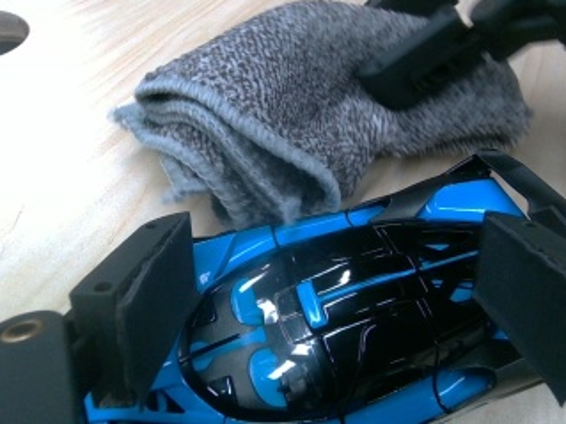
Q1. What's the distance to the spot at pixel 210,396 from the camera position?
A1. ~0.091 m.

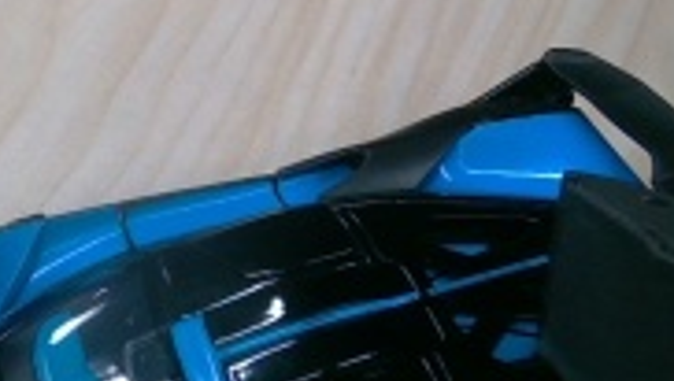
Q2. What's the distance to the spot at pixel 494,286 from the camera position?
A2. ~0.105 m.

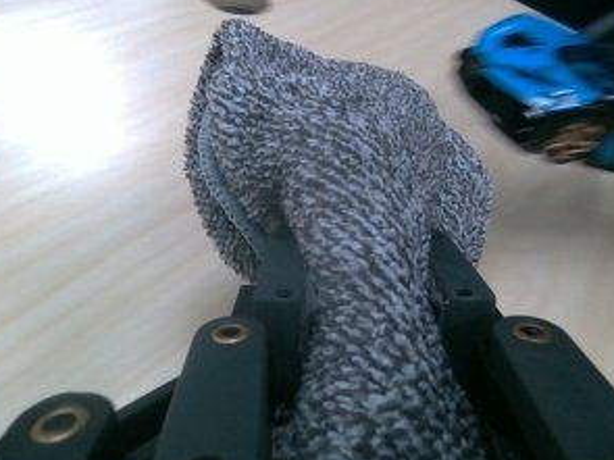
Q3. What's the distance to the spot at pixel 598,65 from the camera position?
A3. ~0.170 m.

